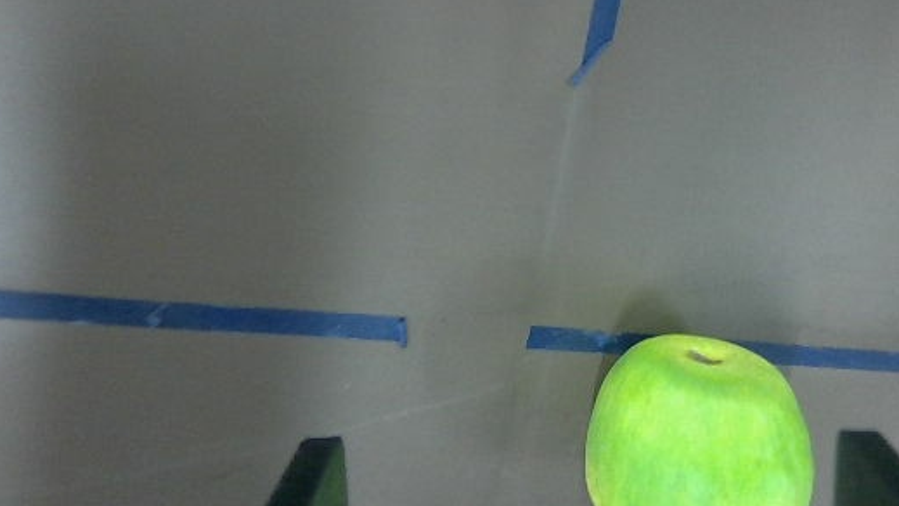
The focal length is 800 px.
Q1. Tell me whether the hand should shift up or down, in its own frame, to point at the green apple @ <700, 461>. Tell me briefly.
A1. Move down.

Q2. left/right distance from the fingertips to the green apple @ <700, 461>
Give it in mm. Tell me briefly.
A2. It's 46 millimetres to the right.

